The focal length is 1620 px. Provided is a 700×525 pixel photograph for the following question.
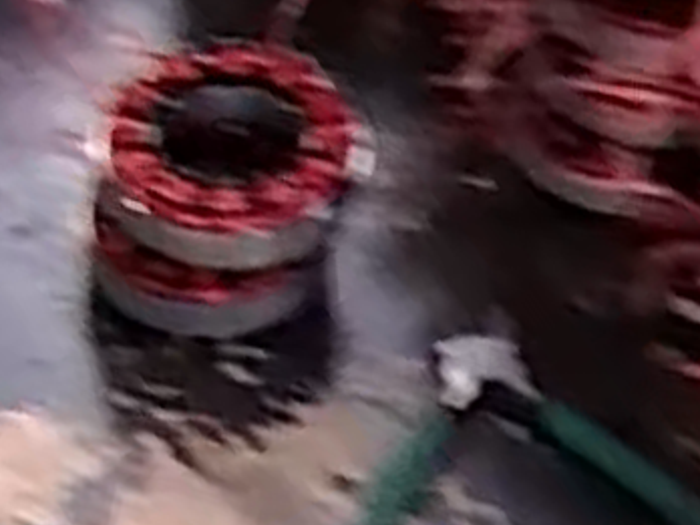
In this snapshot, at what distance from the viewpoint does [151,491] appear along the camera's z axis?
51.4 centimetres

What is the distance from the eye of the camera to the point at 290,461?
52.7 cm

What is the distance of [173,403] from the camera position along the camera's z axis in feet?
1.770

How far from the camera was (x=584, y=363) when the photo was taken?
55.8 cm

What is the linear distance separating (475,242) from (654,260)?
0.086 meters

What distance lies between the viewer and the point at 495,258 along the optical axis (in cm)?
60.1

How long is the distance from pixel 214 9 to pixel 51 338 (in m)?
0.155

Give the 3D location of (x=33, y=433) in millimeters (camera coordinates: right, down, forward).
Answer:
(-104, 56, 530)

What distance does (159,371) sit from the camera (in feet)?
1.796

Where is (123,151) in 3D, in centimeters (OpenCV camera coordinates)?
(-7.4, -3.6, 53.4)

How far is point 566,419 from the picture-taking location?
21.22 inches

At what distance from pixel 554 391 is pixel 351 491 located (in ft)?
0.263

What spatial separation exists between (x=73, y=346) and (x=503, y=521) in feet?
0.532

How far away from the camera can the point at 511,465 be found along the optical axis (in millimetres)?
527

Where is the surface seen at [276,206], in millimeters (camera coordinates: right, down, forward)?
(-24, -18, 522)

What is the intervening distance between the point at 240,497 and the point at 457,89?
0.517 ft

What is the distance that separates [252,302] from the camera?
0.547 meters

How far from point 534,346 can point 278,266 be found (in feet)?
0.304
